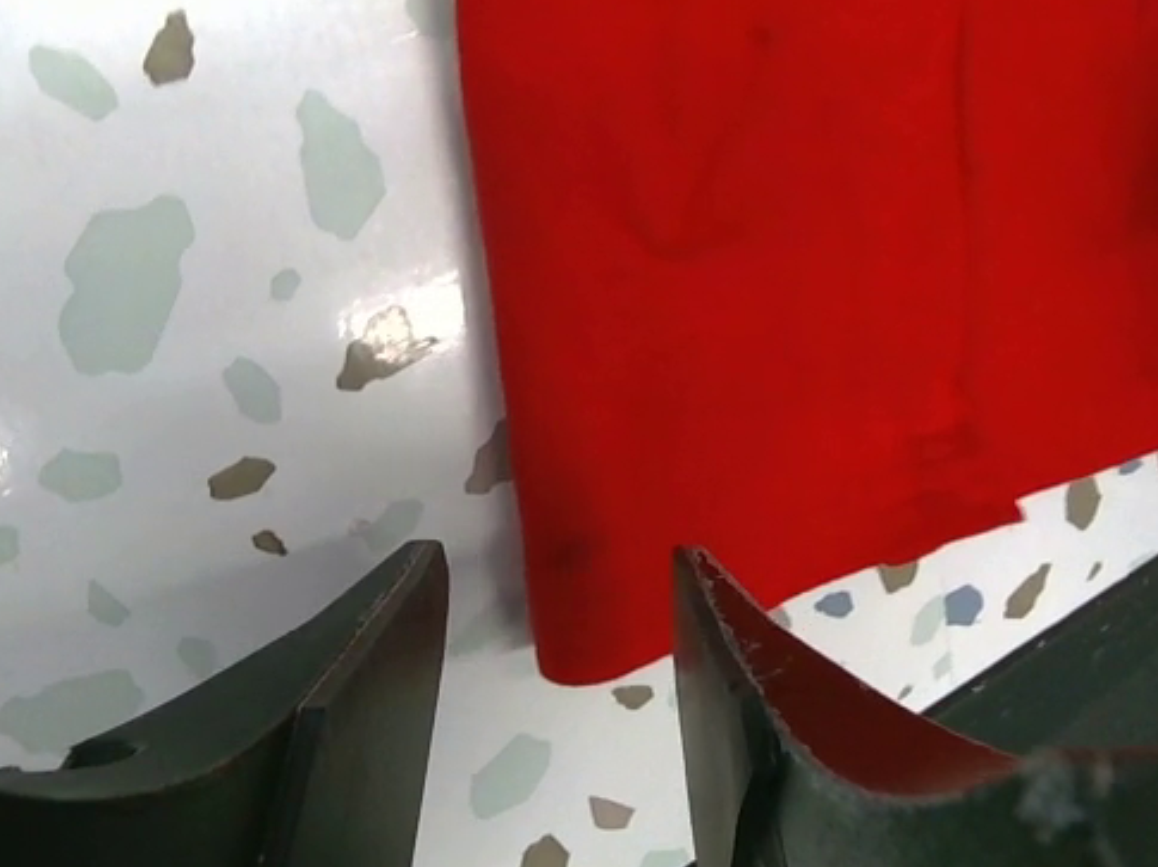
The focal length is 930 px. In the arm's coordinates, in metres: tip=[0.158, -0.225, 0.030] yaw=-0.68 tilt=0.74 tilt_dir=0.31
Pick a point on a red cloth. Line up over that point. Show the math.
Red cloth: pixel (770, 204)
Going straight down, the gripper lands at: (493, 508)
Offset right in the image ≈ 0.055 m
Offset up in the image ≈ 0.054 m
Image right, in the arm's axes = (cos(yaw), sin(yaw)) = (cos(-0.68), sin(-0.68)) = (0.778, -0.629)
Image up, in the arm's axes = (-sin(yaw), cos(yaw)) = (0.629, 0.778)
Move = offset right × image right + offset up × image up = 0.055 × (0.778, -0.629) + 0.054 × (0.629, 0.778) = (0.077, 0.007) m
Goal = tip + move = (0.158, -0.225) + (0.077, 0.007) = (0.235, -0.218) m
Length of the move = √(0.077² + 0.007²) = 0.077 m
Lined up already (within 0.02 m)? 0.077 ≥ 0.02, so no
